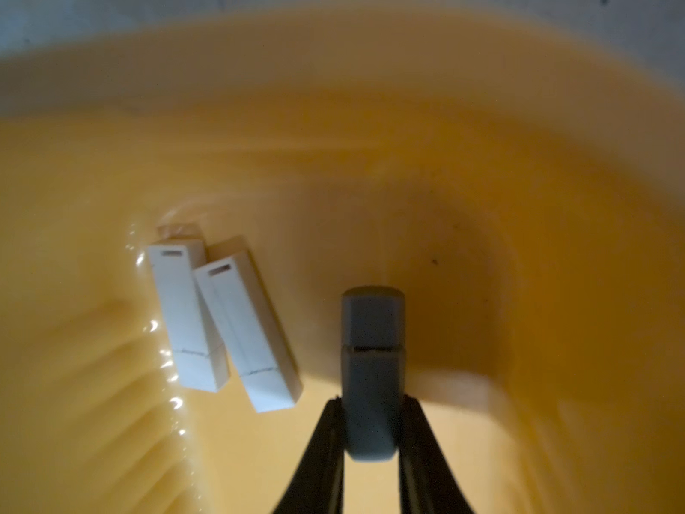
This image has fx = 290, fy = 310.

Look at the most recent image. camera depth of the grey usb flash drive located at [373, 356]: 8 cm
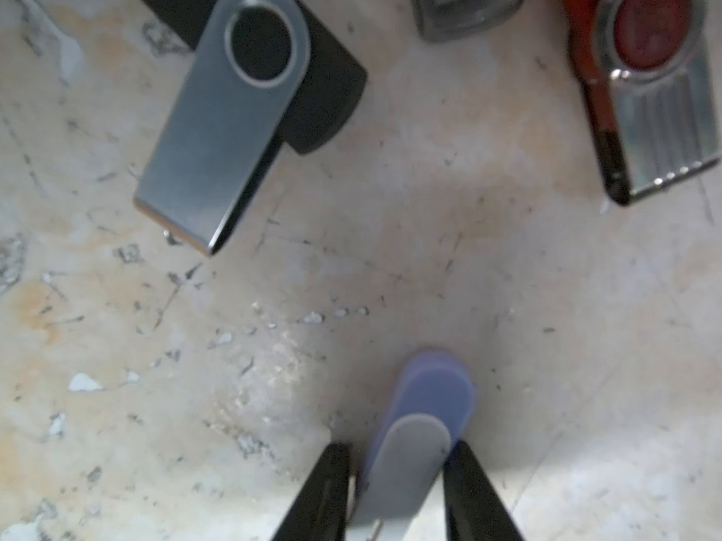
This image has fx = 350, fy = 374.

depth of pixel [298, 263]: 8 cm
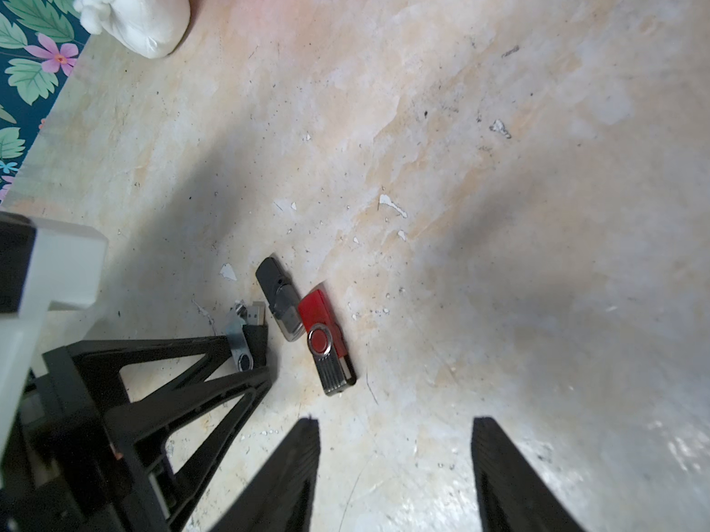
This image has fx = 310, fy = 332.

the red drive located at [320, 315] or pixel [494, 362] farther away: the red drive located at [320, 315]
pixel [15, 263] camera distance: 10 cm
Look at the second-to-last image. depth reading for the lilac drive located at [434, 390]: 8 cm
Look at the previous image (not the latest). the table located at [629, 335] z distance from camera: 8 cm
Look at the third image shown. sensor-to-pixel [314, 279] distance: 20 cm
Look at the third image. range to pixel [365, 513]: 16 cm
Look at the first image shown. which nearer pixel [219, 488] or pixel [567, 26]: pixel [567, 26]
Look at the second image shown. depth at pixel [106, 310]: 9 cm
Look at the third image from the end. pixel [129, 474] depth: 11 cm
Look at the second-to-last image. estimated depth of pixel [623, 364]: 8 cm
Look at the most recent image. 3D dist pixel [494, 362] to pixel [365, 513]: 10 cm
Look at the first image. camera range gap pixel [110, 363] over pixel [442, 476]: 4 cm
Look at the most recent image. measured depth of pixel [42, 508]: 12 cm
